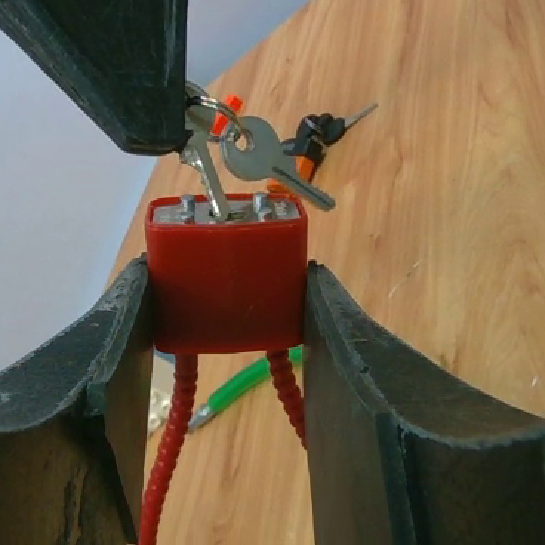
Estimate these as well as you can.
* **the small red padlock @ (224, 264) grasp width:** 3 cm
* **camera depth of the small key @ (259, 160):** 14 cm
